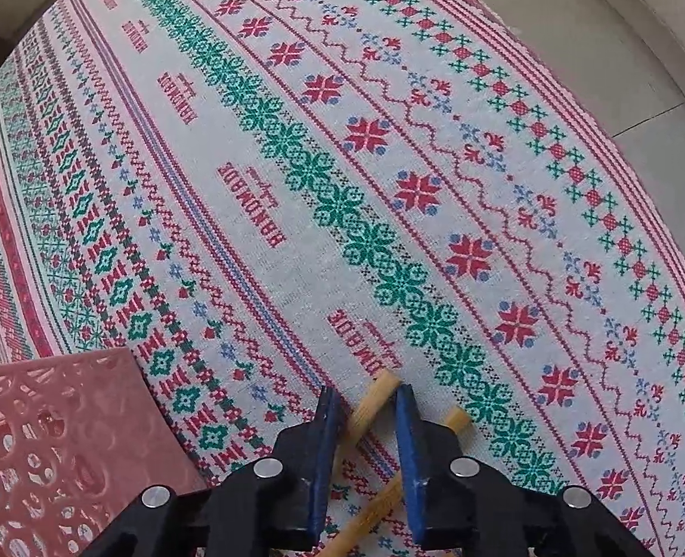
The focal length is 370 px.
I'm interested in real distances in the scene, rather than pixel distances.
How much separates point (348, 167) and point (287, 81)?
0.145ft

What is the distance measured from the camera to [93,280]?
12.5 centimetres

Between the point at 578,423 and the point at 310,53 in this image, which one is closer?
the point at 578,423

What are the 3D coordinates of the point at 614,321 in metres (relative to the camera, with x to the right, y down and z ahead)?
(0.091, 0.013, 0.099)

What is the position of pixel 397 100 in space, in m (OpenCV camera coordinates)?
(0.018, -0.062, 0.115)

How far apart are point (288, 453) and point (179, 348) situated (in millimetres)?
58

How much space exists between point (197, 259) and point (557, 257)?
0.390ft

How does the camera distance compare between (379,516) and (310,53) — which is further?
(310,53)

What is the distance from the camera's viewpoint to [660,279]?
0.10 metres

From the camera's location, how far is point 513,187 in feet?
0.35

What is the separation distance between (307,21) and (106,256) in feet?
0.40

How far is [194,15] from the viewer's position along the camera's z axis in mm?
133

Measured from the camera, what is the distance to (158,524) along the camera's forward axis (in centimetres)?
5.4

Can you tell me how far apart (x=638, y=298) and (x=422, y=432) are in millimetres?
90

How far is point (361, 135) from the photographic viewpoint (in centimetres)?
11.6

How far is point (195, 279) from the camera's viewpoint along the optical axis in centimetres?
11.8

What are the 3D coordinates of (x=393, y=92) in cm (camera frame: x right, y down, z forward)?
(1.7, -6.5, 11.6)

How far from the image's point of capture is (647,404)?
0.09 metres

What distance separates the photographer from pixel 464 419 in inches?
4.02

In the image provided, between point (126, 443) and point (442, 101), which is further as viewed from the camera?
point (442, 101)

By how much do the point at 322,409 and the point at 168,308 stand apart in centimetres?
6.5
